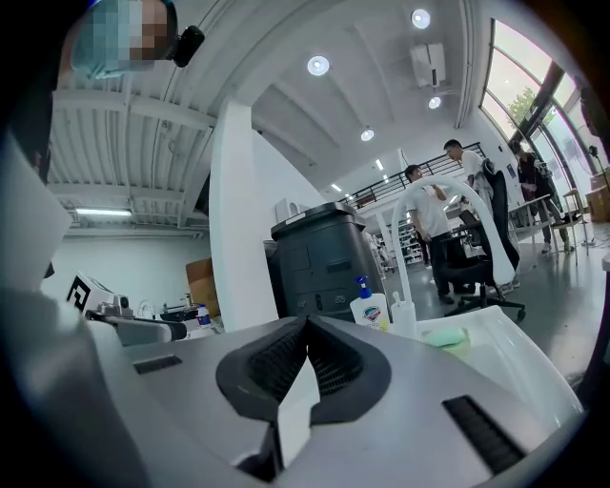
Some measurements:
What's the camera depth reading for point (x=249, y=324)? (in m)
About 0.61 meters
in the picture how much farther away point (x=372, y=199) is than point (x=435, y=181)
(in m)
About 5.23 meters
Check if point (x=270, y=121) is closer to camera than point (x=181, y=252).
No
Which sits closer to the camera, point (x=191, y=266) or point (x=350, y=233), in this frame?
Point (x=350, y=233)
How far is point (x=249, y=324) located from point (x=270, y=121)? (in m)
About 5.41 meters
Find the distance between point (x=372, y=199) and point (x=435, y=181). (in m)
About 6.01 meters
